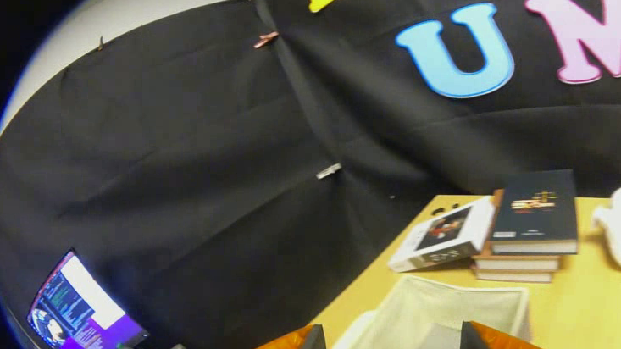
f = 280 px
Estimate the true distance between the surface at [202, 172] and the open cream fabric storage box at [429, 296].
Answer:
It comes to 34.2 inches.
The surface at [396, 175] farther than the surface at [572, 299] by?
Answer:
30.2 inches behind.
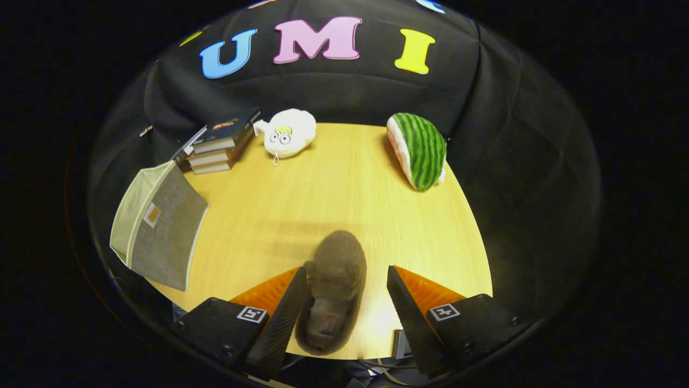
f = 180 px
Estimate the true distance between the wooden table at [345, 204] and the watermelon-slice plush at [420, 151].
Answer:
It comes to 8.6 inches.
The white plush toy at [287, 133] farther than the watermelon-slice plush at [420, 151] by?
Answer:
2.7 inches behind.
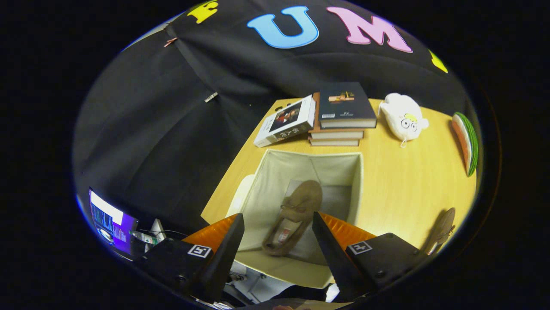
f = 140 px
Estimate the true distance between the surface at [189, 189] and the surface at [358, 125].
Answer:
It comes to 37.7 inches.
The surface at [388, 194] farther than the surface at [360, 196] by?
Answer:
4.4 inches behind.
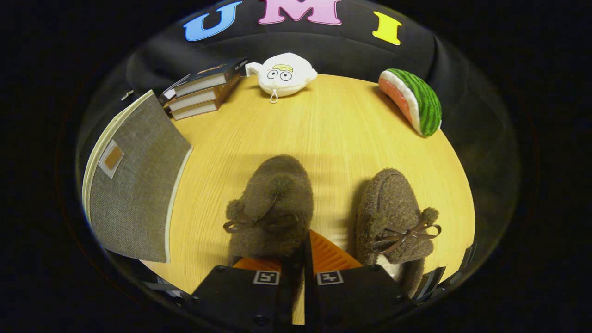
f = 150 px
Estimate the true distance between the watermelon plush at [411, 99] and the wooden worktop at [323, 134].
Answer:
It comes to 9.8 inches.
